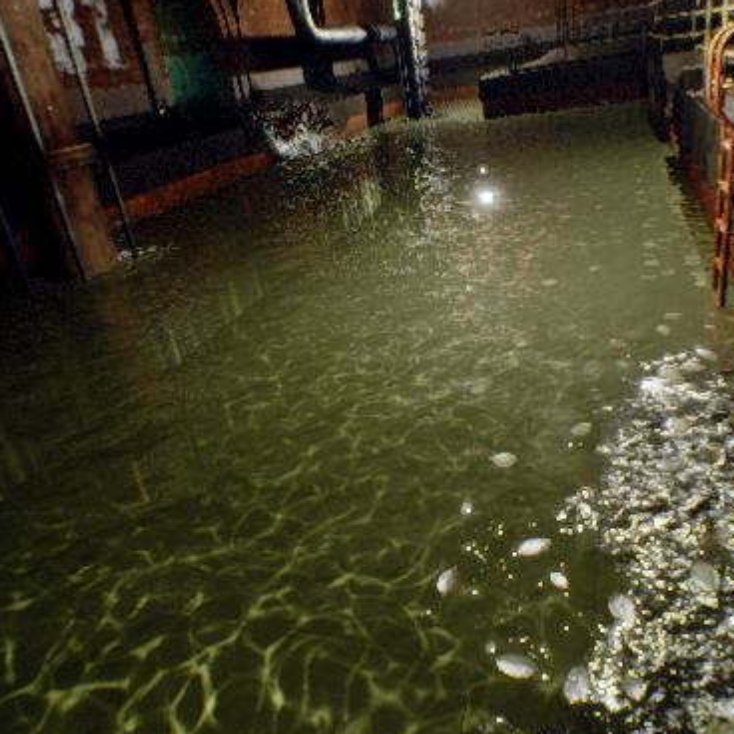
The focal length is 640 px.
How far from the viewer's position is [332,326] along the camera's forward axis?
16552mm

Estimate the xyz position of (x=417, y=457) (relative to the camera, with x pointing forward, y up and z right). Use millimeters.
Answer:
(11107, -1549, 890)

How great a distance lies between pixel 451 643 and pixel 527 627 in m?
0.88

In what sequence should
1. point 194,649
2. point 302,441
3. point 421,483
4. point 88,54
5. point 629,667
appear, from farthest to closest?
point 88,54 → point 302,441 → point 421,483 → point 194,649 → point 629,667

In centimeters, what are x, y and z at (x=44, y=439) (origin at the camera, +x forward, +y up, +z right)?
(1091, -120, -541)

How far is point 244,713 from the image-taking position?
7239 mm

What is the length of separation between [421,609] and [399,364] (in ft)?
23.9

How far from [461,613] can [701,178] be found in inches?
232

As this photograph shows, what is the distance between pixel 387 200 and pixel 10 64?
19561mm

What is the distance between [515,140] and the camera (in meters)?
20.7

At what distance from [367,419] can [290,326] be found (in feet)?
16.3

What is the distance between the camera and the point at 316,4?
2480 cm

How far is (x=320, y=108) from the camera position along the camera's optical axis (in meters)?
19.9

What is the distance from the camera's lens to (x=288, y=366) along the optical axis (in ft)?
48.2

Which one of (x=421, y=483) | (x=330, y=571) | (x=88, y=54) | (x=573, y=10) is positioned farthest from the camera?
(x=573, y=10)

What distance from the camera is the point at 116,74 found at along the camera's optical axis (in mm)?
14978

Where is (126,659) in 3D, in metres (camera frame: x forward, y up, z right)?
(8.12, -3.60, -2.97)

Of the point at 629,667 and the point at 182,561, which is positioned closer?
the point at 629,667

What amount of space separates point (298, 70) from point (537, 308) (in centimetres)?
1406

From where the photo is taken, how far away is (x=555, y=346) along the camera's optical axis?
44.4 ft

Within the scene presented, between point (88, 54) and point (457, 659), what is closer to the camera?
point (457, 659)

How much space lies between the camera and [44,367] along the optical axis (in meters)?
10.9

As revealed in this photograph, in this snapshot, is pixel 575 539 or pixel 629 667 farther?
pixel 575 539
